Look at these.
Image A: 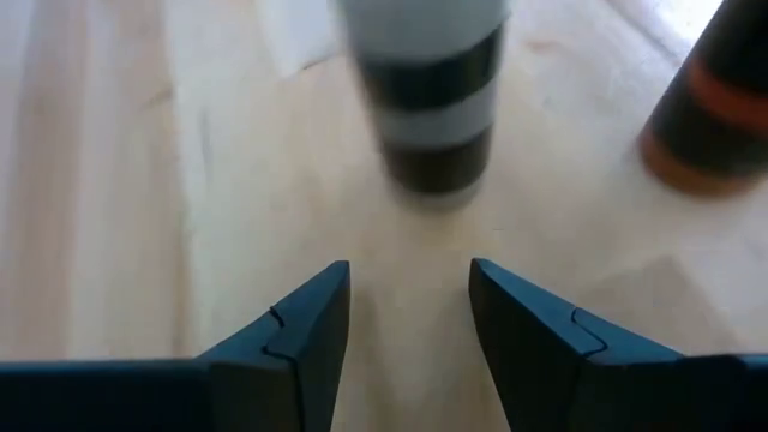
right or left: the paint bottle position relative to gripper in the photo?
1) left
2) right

2) right

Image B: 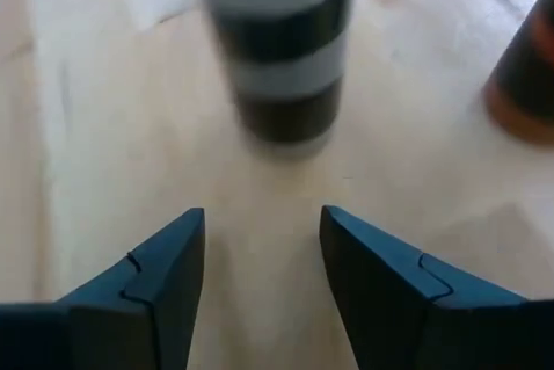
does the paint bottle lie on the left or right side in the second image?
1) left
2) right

2) right

